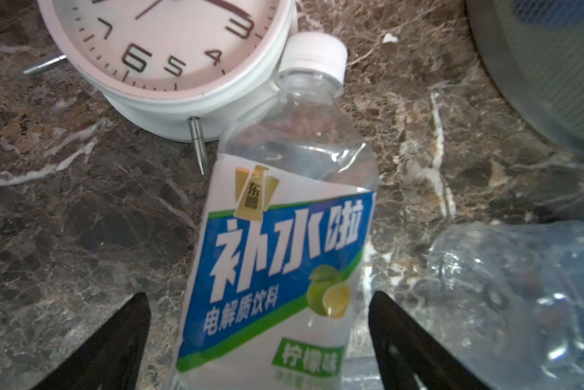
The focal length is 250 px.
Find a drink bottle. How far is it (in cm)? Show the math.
Location: (278, 248)
Edges: (206, 204), (367, 235)
Size in the image = √((367 − 206)² + (235 − 204)²) = 164 px
Physical size ≈ 5.9 cm
Depth = focal length × physical size / size in the image = 250 × 5.9 / 164 = 9.0 cm
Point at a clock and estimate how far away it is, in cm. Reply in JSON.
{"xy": [169, 22], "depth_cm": 10.6}
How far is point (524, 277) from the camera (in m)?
0.097
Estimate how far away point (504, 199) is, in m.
0.153
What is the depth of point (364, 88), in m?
0.153
